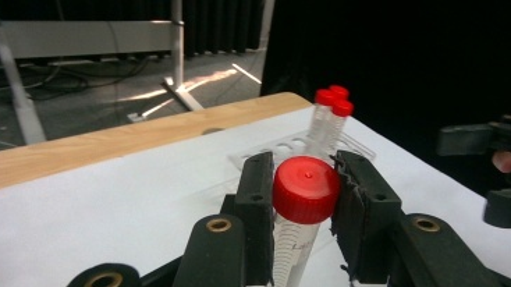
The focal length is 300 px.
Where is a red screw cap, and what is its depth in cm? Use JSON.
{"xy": [301, 209], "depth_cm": 8.3}
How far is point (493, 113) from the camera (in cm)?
80.7
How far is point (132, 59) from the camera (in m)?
2.037
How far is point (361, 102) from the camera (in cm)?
123.5
